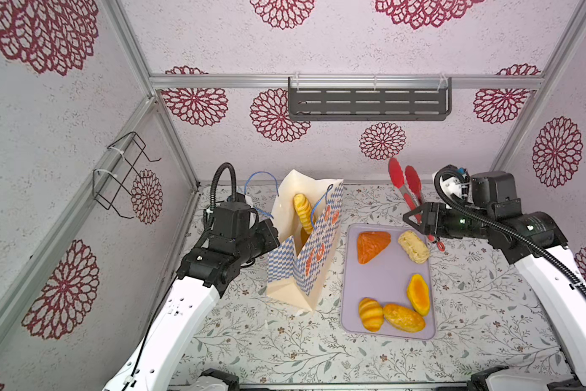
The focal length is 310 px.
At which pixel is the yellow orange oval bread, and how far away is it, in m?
(418, 289), 0.912 m
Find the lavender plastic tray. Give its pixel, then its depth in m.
(392, 265), 1.001 m
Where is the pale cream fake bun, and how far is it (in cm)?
(418, 253), 98.2 cm
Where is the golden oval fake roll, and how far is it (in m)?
(402, 318), 0.843 m
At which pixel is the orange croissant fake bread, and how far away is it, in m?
(369, 248), 0.998 m
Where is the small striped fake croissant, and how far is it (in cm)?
(371, 312), 87.2 cm
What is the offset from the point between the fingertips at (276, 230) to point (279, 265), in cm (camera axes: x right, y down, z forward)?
0.6, 8.9, 1.5
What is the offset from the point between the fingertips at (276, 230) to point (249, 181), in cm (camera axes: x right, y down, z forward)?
-6.2, -12.2, -1.6
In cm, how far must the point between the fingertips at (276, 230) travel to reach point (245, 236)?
18.7
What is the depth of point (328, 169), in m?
1.250
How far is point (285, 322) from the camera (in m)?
0.889
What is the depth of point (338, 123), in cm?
108.9
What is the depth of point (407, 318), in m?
0.841
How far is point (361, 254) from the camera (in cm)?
100.0
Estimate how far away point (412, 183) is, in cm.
78.4
